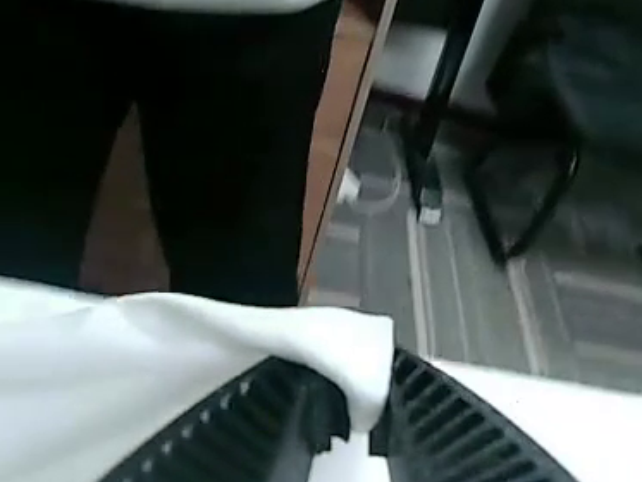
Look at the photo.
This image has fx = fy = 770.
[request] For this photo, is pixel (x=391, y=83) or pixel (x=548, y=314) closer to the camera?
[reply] pixel (x=548, y=314)
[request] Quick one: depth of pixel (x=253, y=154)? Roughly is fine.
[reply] 0.7 metres
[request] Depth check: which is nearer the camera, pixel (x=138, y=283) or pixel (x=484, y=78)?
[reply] pixel (x=138, y=283)
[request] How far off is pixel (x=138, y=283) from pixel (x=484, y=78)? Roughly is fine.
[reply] 1.0 metres
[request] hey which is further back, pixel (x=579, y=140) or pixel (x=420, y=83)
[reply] pixel (x=420, y=83)
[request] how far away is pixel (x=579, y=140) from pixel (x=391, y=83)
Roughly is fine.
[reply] 0.7 metres
